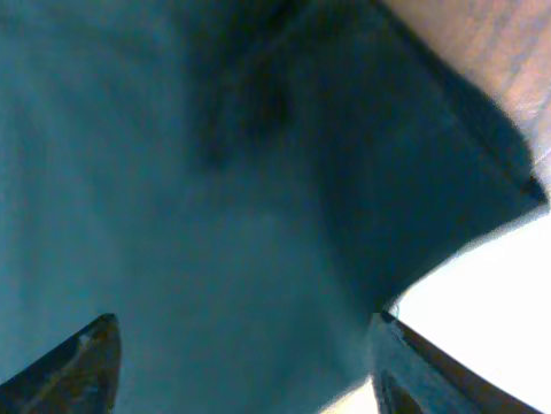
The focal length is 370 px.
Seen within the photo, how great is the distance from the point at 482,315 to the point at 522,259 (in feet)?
0.077

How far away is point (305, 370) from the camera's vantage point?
0.557 feet

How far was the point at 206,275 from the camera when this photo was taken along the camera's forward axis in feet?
0.595

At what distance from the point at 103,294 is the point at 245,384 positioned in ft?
0.335

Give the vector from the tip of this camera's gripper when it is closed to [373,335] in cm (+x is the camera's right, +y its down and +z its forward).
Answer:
(3.3, -0.2, 0.1)

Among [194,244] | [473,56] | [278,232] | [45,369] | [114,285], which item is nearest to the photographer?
[45,369]

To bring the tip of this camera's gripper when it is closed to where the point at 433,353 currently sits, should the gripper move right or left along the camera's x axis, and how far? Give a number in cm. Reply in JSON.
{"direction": "right", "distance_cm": 3.9}

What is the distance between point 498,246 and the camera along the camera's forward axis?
12.4cm

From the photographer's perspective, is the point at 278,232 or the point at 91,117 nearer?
the point at 278,232

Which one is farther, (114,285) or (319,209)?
(114,285)

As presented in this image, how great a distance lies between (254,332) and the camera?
0.582 ft

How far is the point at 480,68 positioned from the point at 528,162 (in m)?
0.031

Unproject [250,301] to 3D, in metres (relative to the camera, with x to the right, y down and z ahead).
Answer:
(-0.012, 0.044, 0.174)

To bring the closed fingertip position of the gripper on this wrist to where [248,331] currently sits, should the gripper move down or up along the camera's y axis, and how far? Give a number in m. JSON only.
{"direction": "down", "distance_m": 0.025}

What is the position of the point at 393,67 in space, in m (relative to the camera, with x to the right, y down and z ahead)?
(0.038, -0.045, 0.124)

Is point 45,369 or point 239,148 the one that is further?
point 239,148

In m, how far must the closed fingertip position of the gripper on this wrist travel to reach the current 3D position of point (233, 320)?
0.090

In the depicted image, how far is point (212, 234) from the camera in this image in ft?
0.568

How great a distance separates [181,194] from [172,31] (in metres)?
0.072

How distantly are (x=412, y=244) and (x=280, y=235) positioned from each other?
5.1 centimetres

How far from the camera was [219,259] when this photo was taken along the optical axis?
0.175m

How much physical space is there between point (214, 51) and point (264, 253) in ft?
0.284

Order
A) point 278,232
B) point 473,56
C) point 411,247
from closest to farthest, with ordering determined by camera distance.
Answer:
point 473,56, point 411,247, point 278,232

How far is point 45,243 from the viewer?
235mm

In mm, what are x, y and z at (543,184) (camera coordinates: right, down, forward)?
(78, -7, 115)

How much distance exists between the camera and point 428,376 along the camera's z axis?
0.069 m

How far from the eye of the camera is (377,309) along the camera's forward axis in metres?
0.147
